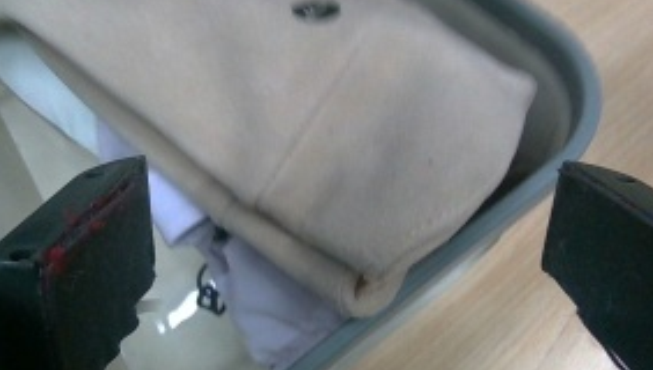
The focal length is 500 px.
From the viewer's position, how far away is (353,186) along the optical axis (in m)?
0.13

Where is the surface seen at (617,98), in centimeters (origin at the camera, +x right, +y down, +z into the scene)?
(13.7, -4.1, 24.2)

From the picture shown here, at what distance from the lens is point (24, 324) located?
6.1cm

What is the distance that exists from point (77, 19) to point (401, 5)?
0.336ft

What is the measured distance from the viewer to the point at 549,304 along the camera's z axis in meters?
0.20

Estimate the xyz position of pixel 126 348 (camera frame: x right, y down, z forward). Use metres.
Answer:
(-0.083, 0.068, 0.206)

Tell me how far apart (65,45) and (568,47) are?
15.2cm

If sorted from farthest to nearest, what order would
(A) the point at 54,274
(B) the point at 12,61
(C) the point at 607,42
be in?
(C) the point at 607,42 → (B) the point at 12,61 → (A) the point at 54,274

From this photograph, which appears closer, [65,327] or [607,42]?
[65,327]

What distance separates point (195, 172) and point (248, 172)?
0.066ft

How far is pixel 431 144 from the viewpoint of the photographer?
134 millimetres

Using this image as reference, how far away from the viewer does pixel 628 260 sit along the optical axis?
0.08m

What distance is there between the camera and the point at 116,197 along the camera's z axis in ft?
0.26

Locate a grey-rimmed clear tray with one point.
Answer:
[573,77]

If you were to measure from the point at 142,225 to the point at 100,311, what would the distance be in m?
0.02

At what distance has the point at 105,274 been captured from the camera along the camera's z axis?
0.243 ft

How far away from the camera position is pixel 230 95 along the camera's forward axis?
0.14 meters

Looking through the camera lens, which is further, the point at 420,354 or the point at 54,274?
the point at 420,354
